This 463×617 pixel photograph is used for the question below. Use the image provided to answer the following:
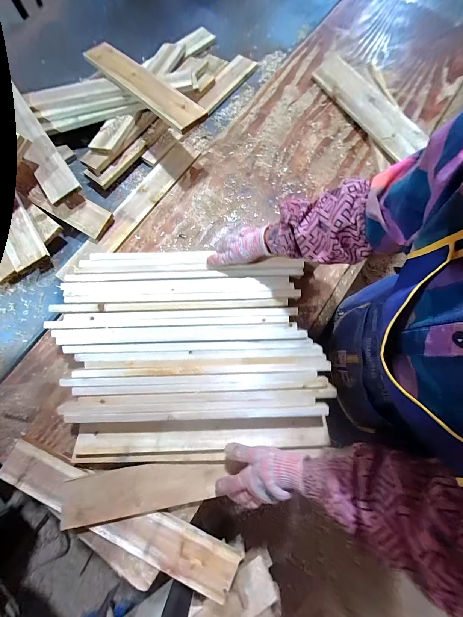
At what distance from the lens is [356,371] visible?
1.564 feet

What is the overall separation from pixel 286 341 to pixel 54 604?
4.833ft

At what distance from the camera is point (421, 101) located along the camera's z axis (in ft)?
2.501

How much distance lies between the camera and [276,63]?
870 millimetres

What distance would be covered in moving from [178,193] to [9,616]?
1.128m

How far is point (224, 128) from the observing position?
2.517 feet

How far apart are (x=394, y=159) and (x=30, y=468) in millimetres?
1160

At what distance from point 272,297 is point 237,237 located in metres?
0.142

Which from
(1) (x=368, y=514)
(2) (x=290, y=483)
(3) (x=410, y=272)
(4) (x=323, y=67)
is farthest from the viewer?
(4) (x=323, y=67)

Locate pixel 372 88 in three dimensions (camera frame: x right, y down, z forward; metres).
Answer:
(0.419, -0.653, 0.747)

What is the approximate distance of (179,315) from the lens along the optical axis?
524 millimetres

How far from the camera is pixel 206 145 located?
0.734 metres

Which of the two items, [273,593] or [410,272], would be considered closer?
[410,272]

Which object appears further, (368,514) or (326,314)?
(326,314)

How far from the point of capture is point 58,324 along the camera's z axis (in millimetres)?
522

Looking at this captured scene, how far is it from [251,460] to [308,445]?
133 mm

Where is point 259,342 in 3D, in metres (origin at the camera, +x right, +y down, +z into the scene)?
(0.056, 0.069, 0.506)

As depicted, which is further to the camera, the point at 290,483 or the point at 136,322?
the point at 136,322

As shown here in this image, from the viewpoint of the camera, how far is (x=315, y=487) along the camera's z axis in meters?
0.366

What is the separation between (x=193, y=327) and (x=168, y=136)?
1.962 feet

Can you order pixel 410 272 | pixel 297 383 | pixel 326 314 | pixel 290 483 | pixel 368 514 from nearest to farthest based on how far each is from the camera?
pixel 410 272, pixel 368 514, pixel 290 483, pixel 297 383, pixel 326 314

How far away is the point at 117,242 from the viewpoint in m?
0.652

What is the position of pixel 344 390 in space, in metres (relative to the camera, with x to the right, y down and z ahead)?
(0.233, 0.168, 0.517)
